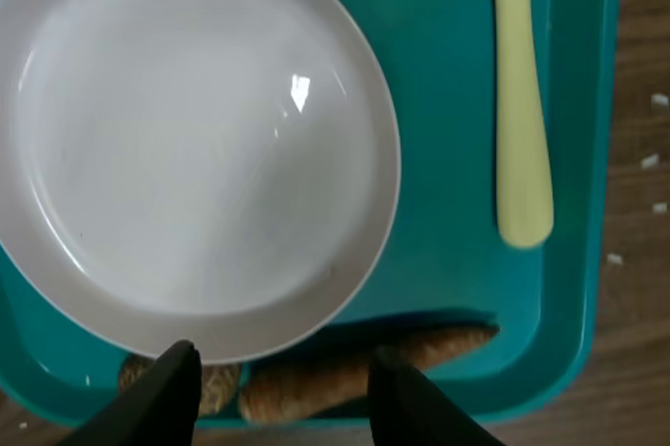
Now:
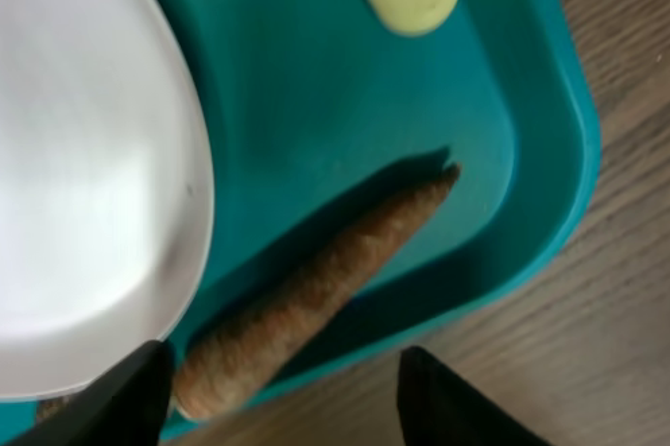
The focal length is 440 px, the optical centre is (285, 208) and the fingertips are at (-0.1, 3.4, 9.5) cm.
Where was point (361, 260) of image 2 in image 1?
[420, 360]
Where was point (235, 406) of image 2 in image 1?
[288, 421]
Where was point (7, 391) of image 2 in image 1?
[113, 337]
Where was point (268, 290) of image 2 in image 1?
[341, 352]
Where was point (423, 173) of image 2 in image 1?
[477, 321]
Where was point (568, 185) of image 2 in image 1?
[559, 370]
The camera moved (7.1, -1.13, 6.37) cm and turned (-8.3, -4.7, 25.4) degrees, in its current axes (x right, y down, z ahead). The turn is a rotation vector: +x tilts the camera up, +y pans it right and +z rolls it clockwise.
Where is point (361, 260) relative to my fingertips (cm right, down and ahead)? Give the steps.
Match in image 1: (420, 360)
Lens distortion: small
Without the rotation = (420, 360) rotated by (8.3, 4.7, -25.4) degrees = (494, 218)
Parallax in x = 494 − 361 = 133 px
Pixels from centre = 494 − 285 = 209 px
Depth = (focal length × move right − pixels from centre × move ahead) / parallax = (440 × 7.1 − 209 × 6.37) / 133 = (3124 − 1331.33) / 133 = 1792.67 / 133 = 13.5 cm
Right of the camera = (x − centre x) × depth / focal length = (361 − 285) × 13.5 / 440 = 2.3 cm
Down from the camera = (y − centre y) × depth / focal length = (260 − 208) × 13.5 / 440 = 1.6 cm
Offset = (right, down, depth) − fingertips = (2.3, 1.6, 13.5) − (-0.1, 3.4, 9.5) = (2.4, -1.8, 4.0) cm
If I closed now, would that point be between the fingertips? no
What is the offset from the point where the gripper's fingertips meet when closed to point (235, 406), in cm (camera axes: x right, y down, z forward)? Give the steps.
Match in image 1: (288, 421)
Lens distortion: small
Without the rotation = (288, 421) rotated by (8.3, 4.7, -25.4) degrees = (396, 323)
Parallax in x = 396 − 235 = 161 px
Pixels from centre = 396 − 285 = 111 px
Depth = (focal length × move right − pixels from centre × move ahead) / parallax = (440 × 7.1 − 111 × 6.37) / 161 = (3124 − 707.07) / 161 = 2416.93 / 161 = 15.0 cm
Right of the camera = (x − centre x) × depth / focal length = (235 − 285) × 15.0 / 440 = -1.7 cm
Down from the camera = (y − centre y) × depth / focal length = (406 − 208) × 15.0 / 440 = 6.8 cm
Offset = (right, down, depth) − fingertips = (-1.7, 6.8, 15.0) − (-0.1, 3.4, 9.5) = (-1.6, 3.4, 5.5) cm
If I closed now, would that point be between the fingertips? no
